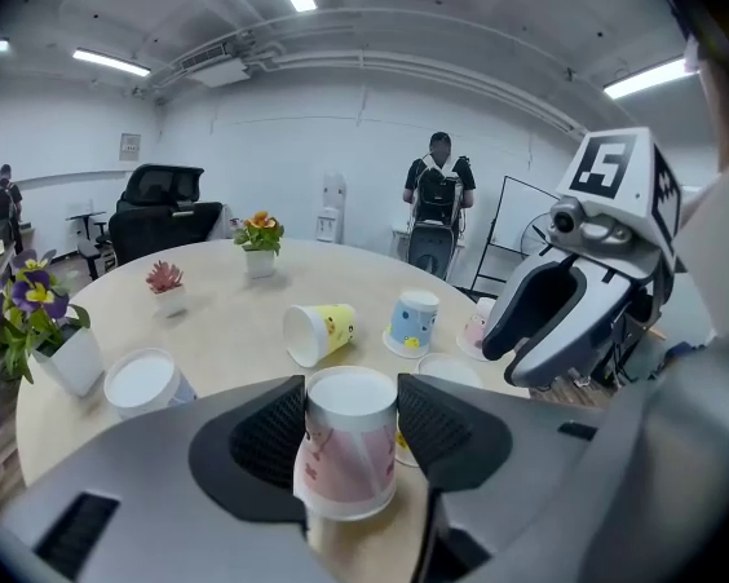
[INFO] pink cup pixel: (350, 454)
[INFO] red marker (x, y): not in frame
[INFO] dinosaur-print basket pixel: can't see any dinosaur-print basket
